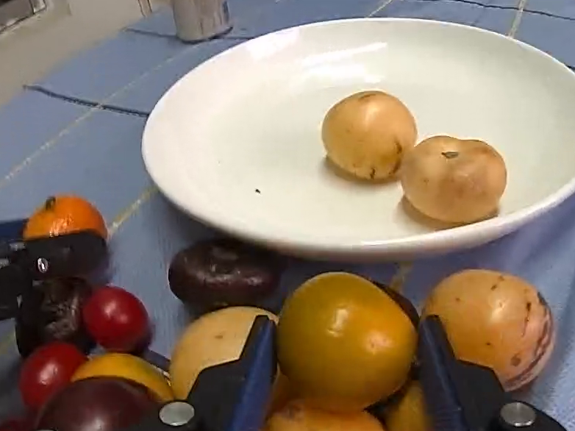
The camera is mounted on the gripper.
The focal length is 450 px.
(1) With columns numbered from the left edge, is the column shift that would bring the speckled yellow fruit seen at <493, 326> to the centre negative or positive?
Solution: Negative.
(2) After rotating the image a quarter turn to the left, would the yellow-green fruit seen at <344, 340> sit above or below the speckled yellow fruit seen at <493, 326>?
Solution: Below.
